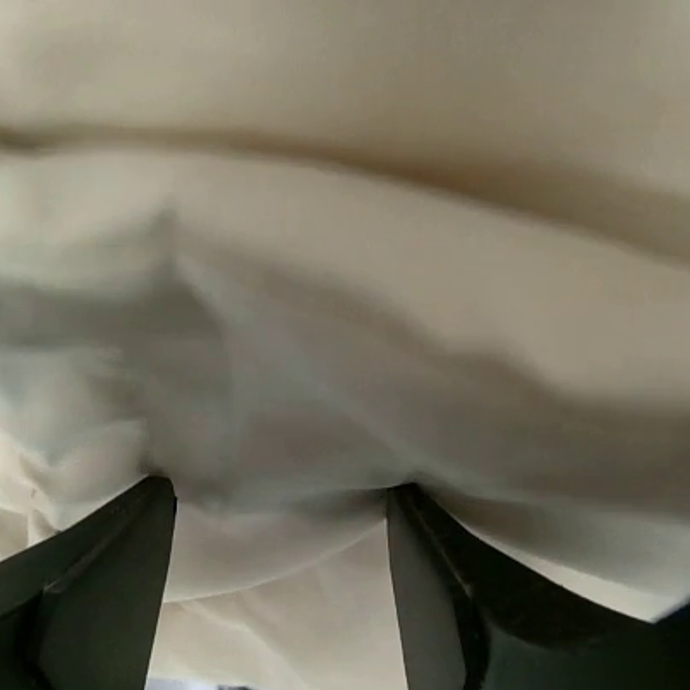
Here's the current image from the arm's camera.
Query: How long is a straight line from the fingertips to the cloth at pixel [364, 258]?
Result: 6.8 centimeters
